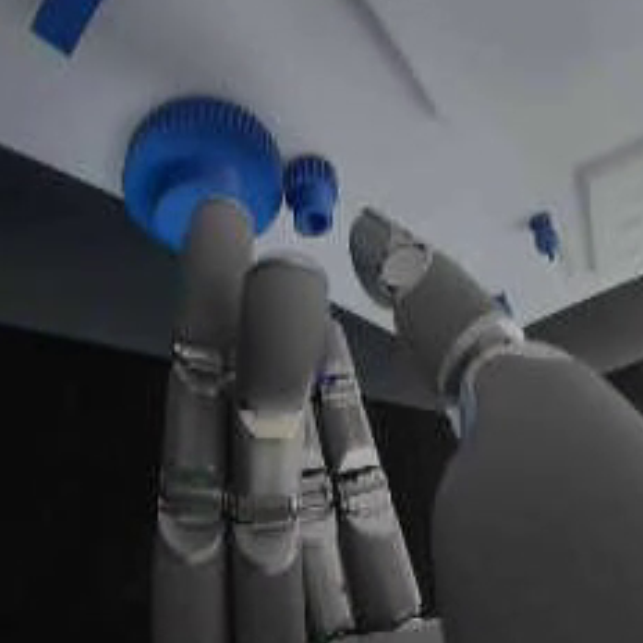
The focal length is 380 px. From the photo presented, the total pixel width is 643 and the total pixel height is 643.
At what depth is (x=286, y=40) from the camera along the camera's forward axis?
106 millimetres

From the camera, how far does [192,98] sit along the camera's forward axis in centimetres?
12.0

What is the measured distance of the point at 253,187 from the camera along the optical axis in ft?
0.45

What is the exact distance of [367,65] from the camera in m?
0.12

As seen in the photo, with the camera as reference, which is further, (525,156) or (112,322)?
(112,322)

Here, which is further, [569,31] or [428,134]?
[428,134]

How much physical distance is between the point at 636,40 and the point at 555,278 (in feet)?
0.59

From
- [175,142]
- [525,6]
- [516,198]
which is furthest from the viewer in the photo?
[516,198]

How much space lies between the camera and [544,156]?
145 millimetres

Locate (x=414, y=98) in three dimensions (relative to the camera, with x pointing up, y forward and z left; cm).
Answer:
(6.5, 12.5, -3.0)

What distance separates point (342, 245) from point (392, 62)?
0.298 feet

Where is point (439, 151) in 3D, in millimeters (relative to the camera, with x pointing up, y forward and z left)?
(58, 147, -46)

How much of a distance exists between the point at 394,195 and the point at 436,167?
22mm

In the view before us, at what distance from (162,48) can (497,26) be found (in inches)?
3.90

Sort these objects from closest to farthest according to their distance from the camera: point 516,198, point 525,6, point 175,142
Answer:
point 525,6
point 175,142
point 516,198

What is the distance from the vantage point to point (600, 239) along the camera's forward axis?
0.613 ft

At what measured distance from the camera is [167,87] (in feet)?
0.38

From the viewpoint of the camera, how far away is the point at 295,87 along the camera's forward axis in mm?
120

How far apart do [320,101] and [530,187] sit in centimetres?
10.9

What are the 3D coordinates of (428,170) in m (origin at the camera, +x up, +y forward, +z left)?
(0.054, 0.155, -0.044)

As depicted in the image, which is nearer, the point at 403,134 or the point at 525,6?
the point at 525,6

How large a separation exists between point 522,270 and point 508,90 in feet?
0.46

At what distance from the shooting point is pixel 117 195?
0.479 ft
